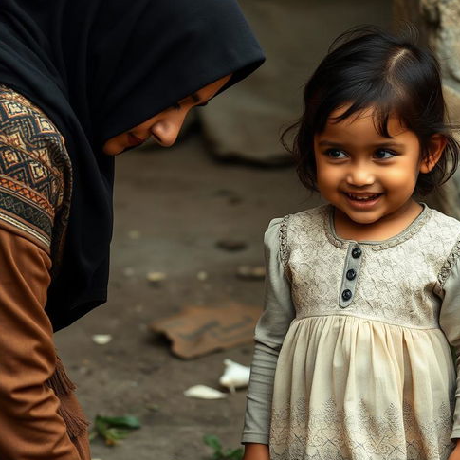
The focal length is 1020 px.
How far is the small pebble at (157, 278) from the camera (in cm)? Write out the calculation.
Edges: (146, 277), (166, 277)
Physical size ≈ 10.6 cm
Size in pixels = 166 - 146 = 20 px
Depth = focal length × physical size / size in pixels = 1020 × 10.6 / 20 = 540.6 cm
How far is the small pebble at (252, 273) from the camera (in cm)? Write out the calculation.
Edges: (236, 272), (265, 273)
Physical size ≈ 15.6 cm
Size in pixels = √((265 - 236)² + (273 - 272)²) = 29 px
Depth = focal length × physical size / size in pixels = 1020 × 15.6 / 29 = 548.7 cm
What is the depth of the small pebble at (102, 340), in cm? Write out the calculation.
Edges: (92, 338), (112, 338)
Physical size ≈ 9.6 cm
Size in pixels = 112 - 92 = 20 px
Depth = focal length × physical size / size in pixels = 1020 × 9.6 / 20 = 489.6 cm
